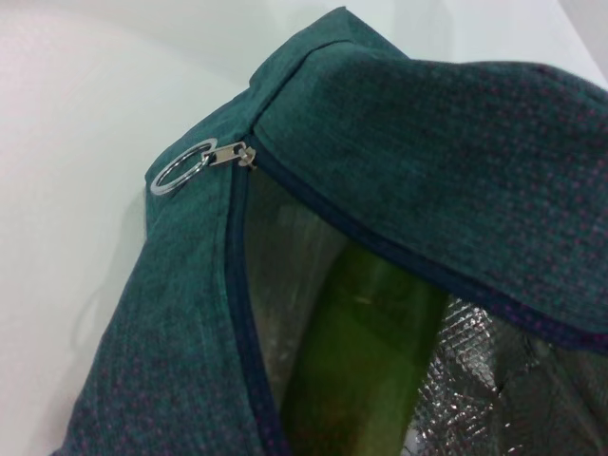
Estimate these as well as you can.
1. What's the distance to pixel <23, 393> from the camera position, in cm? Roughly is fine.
22 centimeters
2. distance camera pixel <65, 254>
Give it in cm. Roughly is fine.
24 centimeters
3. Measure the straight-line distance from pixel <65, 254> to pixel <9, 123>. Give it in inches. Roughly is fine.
2 inches
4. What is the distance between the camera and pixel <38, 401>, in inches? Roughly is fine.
9 inches
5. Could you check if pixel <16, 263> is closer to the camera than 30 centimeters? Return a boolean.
True
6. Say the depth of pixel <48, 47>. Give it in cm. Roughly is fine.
25 centimeters
